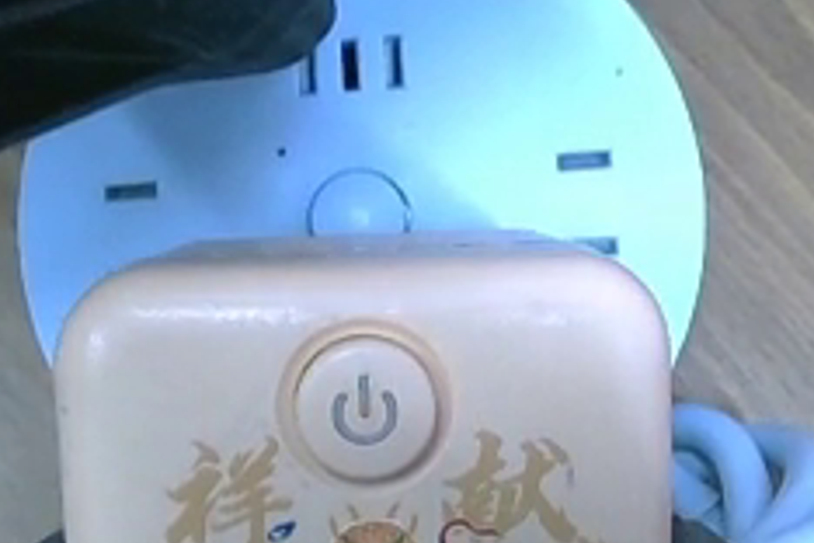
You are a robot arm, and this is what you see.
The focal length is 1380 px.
- Before the grasp: does the power button fit within a 24 millimetres grip aperture? (yes/no)
- yes
- Which of the two, the round white plastic socket disc or the power button, is further from the camera?
- the round white plastic socket disc
